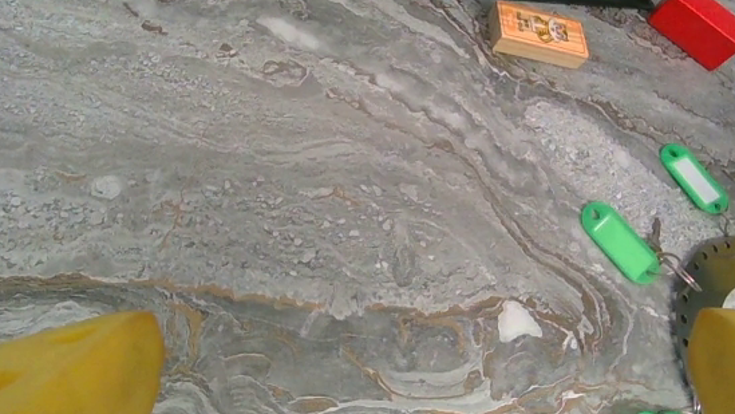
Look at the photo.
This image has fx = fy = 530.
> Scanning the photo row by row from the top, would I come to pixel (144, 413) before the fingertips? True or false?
False.
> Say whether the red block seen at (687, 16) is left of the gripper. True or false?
false
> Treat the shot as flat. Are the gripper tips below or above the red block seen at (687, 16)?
In the shot, the gripper tips are below the red block seen at (687, 16).
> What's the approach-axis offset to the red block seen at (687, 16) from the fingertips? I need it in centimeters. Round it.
It's 30 cm.
